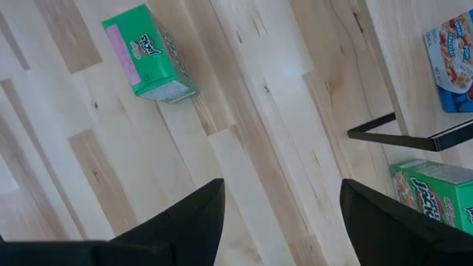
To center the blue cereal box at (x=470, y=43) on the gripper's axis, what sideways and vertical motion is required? Move the gripper 13.9 centimeters to the right and 6.0 centimeters up.
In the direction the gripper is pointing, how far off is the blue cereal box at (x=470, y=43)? Roughly 10.0 centimeters ahead of the tips.
